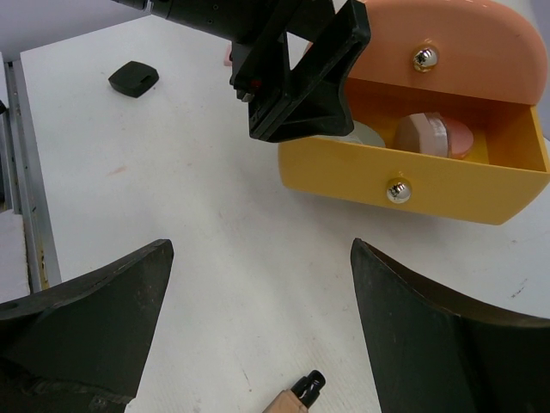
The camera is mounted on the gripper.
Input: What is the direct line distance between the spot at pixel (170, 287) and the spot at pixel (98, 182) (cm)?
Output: 20.8cm
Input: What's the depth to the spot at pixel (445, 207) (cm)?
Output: 31.1cm
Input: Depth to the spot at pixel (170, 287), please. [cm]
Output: 40.0cm
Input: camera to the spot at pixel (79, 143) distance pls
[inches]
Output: 21.0in
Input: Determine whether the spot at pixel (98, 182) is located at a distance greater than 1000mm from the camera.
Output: no
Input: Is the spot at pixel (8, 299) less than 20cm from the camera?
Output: no
